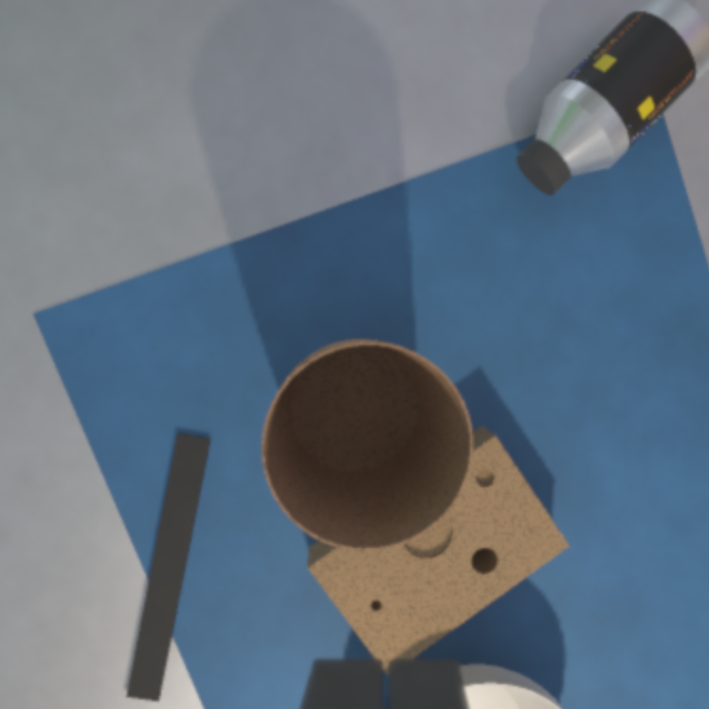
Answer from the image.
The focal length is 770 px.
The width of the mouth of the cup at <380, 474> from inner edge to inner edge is 8.8 cm.
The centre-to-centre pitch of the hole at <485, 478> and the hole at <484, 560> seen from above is 4.9 cm.
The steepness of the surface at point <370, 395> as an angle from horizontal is 0°.
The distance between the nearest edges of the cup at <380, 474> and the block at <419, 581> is 1.3 cm.
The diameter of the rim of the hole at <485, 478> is 1.1 cm.
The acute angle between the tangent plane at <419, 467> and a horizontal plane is 87°.
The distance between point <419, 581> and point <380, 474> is 6.5 cm.
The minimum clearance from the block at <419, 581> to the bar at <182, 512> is 6.9 cm.
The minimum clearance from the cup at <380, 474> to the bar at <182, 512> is 4.7 cm.
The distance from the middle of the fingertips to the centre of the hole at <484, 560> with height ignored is 12.6 cm.
